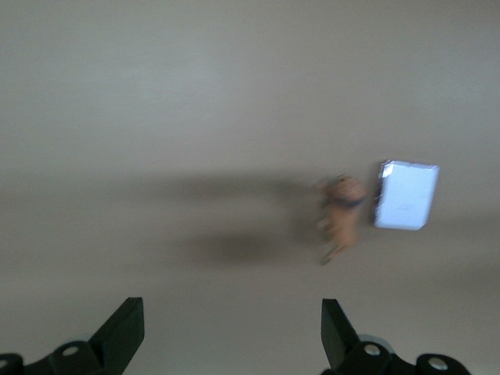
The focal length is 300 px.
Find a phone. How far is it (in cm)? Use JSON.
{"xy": [405, 195], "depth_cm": 40.5}
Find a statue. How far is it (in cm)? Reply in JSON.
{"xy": [341, 217], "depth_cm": 35.9}
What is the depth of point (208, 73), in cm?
34.0
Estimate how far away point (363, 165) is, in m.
0.394
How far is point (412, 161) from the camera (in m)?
0.405
